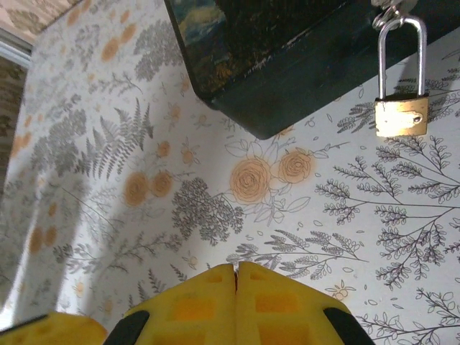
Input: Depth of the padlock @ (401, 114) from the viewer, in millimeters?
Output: 177 millimeters
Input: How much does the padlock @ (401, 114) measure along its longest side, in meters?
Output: 0.070 meters
